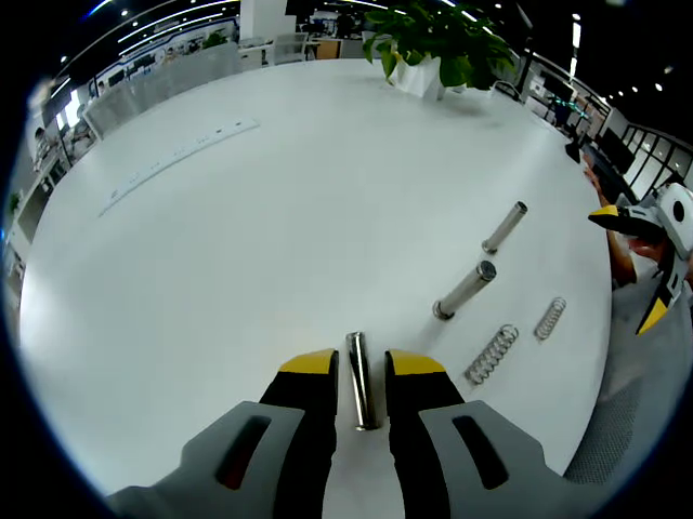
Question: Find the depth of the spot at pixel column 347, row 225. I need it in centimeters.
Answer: It's about 19.2 centimeters away.

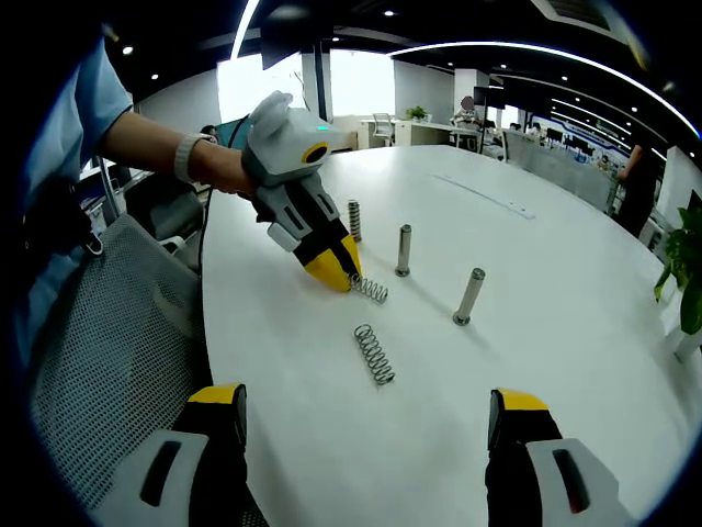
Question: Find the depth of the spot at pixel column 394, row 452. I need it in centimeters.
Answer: It's about 12.5 centimeters away.

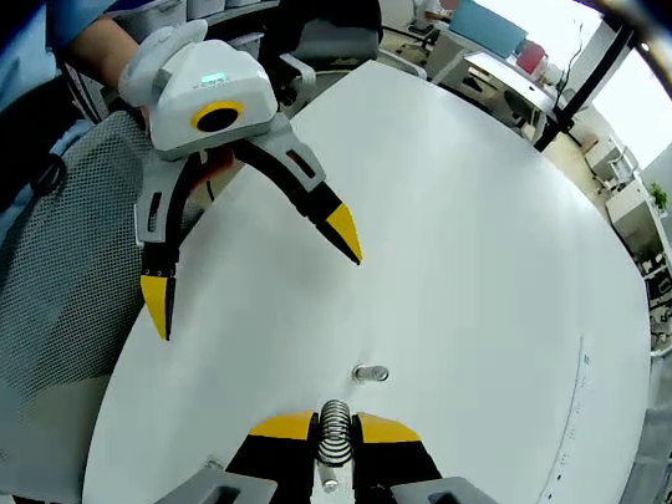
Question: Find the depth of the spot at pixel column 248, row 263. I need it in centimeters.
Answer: It's about 25.2 centimeters away.

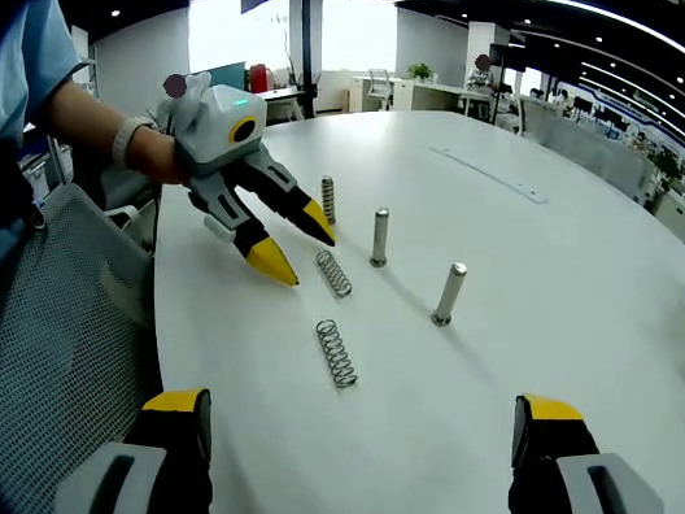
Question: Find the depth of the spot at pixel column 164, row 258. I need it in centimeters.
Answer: It's about 28.6 centimeters away.

